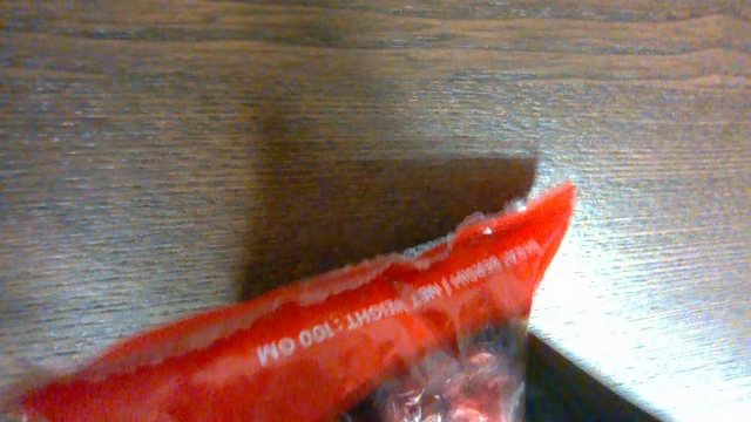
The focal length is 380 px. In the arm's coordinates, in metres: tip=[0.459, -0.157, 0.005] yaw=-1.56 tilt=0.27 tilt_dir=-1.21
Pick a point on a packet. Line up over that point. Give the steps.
Packet: pixel (381, 341)
Where the gripper would land: (361, 314)
Gap right in the image ≈ -0.003 m
Gap up in the image ≈ 0.017 m (as if seen from straight overhead; perspective puts the point's pixel below the landing spot)
Image right, in the arm's axes = (cos(yaw), sin(yaw)) = (cos(-1.56), sin(-1.56)) = (0.011, -1.000)
Image up, in the arm's axes = (-sin(yaw), cos(yaw)) = (1.000, 0.011)
Move = gap right · image right + gap up · image up = -0.003 · (0.011, -1.000) + 0.017 · (1.000, 0.011) = (0.017, 0.003) m
Goal = tip + move = (0.459, -0.157) + (0.017, 0.003) = (0.476, -0.154) m
Distance to move = √(0.017² + 0.003²) = 0.017 m
Lined up to begin with (within 0.02 m)? 0.017 < 0.02, so yes
